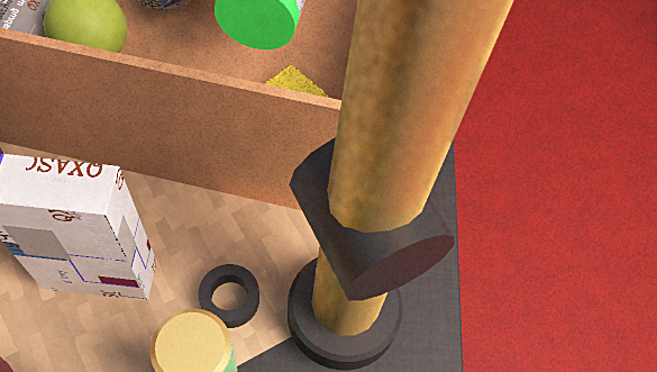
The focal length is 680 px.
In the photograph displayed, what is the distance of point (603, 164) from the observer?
5.802 ft

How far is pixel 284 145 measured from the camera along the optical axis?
54.6cm

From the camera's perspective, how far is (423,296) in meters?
0.606

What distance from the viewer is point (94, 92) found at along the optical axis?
1.768ft

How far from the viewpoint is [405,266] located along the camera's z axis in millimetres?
404

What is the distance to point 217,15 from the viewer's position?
56.0 centimetres

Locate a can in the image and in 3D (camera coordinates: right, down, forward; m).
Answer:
[197, 364], at (-0.084, 0.114, 0.429)

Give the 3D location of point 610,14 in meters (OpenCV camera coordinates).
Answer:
(0.821, -0.502, 2.028)

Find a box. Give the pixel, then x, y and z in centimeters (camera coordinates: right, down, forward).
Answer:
(66, 224), at (-17.9, 2.6, 45.7)

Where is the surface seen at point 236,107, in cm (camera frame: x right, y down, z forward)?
(-7.0, -6.0, 51.4)

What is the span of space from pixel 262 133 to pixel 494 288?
1.164 m

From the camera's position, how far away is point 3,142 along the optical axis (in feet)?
2.135

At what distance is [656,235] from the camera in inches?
66.07
